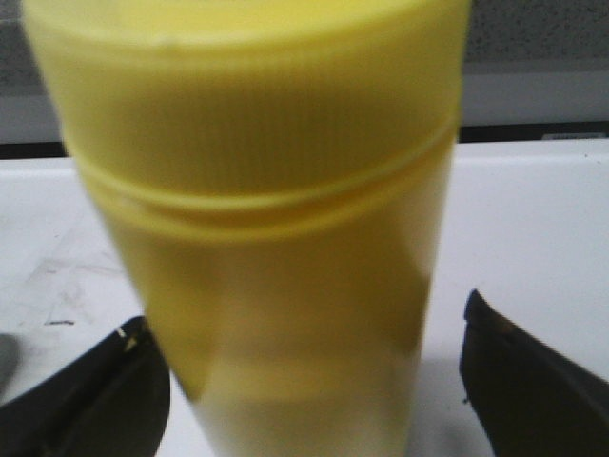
Input: For the fingers to point straight at the cup, how much horizontal and vertical travel is needed? No need to be exact.
Output: 1 cm to the left and 6 cm up, then it's aligned.
